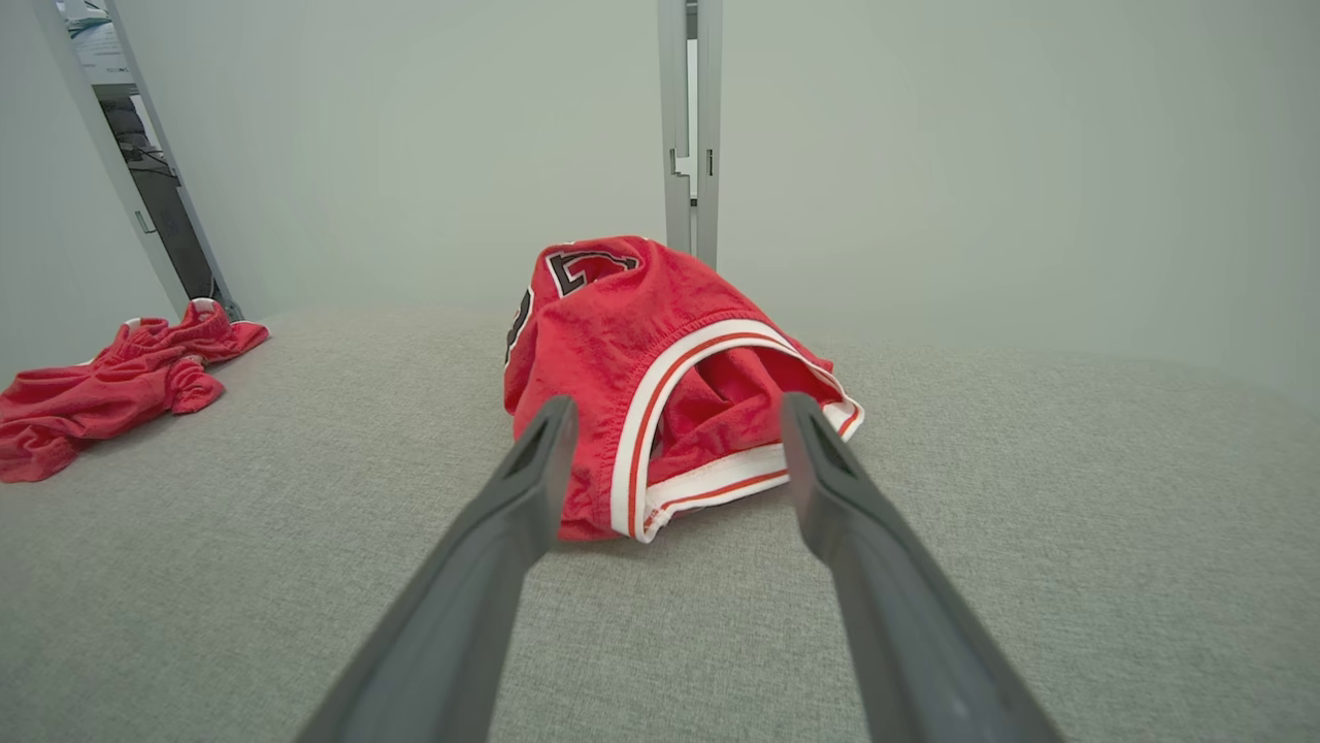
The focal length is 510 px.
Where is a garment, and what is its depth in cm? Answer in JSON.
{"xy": [639, 336], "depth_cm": 26.4}
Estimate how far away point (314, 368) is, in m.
0.443
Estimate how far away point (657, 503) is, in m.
0.243
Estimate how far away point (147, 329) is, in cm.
40.2
